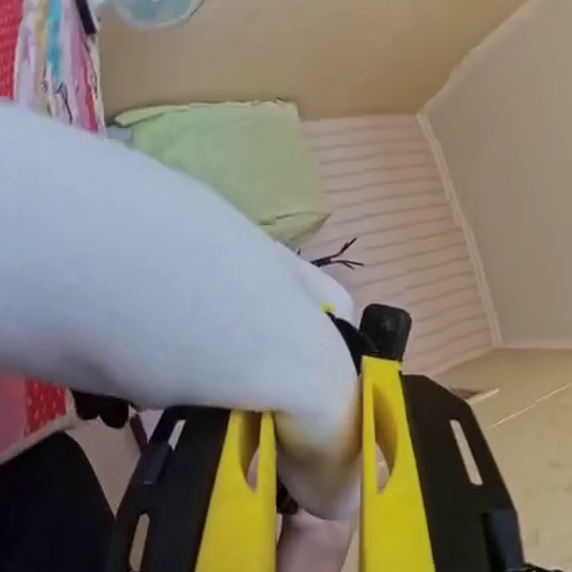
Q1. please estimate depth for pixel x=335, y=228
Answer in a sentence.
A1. It's roughly 2.8 m from the lens.

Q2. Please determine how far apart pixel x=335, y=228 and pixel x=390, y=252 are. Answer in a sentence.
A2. It's about 0.5 m.

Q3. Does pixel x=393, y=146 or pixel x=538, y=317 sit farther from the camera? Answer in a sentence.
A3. The more distant is pixel x=393, y=146.

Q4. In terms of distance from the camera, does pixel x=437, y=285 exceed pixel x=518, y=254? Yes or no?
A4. yes

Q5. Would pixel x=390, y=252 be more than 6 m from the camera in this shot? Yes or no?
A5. no

